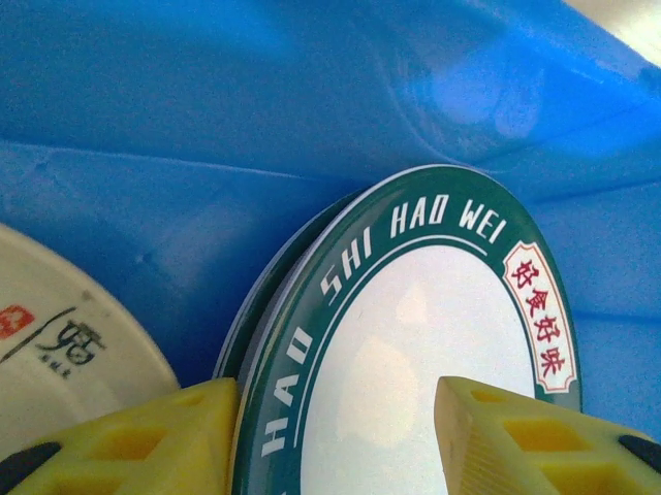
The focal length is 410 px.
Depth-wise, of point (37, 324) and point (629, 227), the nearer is point (37, 324).
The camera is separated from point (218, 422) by 79 millimeters.
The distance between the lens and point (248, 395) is 90 millimeters.
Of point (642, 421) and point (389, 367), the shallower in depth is point (389, 367).
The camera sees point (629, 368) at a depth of 179 millimeters.
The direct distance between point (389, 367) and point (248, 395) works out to 63 millimeters.
